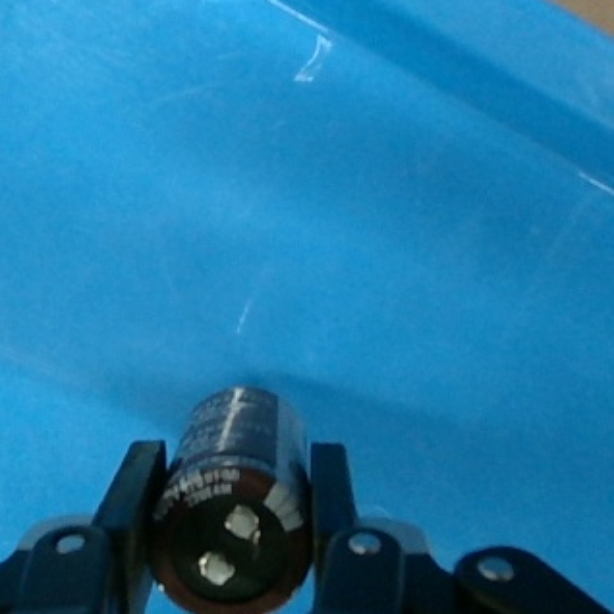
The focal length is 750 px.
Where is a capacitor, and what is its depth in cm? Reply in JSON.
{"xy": [230, 520], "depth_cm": 13.2}
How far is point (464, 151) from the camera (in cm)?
17.2
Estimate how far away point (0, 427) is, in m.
0.20
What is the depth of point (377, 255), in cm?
18.1
